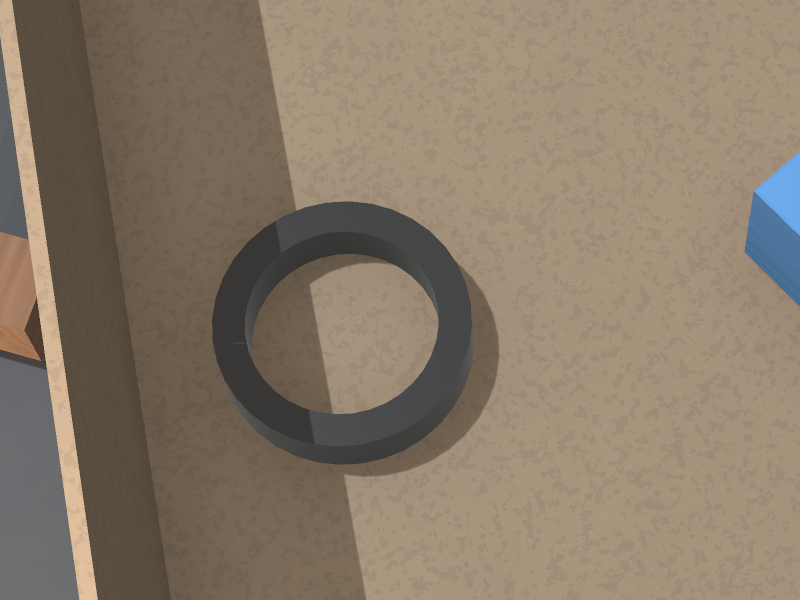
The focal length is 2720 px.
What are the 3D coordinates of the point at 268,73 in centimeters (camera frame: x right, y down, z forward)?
(-5.5, -9.4, 113.0)

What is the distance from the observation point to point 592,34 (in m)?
1.127

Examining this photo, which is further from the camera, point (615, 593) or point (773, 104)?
point (773, 104)

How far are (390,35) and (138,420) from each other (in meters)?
0.199

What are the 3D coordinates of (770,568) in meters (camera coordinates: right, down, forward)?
(0.142, 0.103, 1.043)

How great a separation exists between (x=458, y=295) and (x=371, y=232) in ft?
0.144

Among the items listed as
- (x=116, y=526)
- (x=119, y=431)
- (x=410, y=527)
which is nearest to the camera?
(x=116, y=526)

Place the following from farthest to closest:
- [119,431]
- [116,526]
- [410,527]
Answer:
[410,527] > [119,431] > [116,526]

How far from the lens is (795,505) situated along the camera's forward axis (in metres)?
1.051

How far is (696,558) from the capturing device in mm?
1046

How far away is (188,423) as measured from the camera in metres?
1.078

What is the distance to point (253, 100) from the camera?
1.126 meters

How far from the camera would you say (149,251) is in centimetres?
110.5

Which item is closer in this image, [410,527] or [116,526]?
[116,526]

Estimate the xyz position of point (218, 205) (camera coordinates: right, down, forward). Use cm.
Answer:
(-7.4, -3.9, 111.1)

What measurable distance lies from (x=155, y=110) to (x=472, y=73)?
13.2 centimetres

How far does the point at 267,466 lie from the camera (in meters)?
1.070

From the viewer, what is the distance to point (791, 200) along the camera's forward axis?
102.7 cm

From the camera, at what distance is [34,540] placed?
1.069 m

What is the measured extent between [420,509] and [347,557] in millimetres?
34

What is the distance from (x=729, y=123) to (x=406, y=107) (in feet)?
0.434

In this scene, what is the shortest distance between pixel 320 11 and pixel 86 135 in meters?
0.127
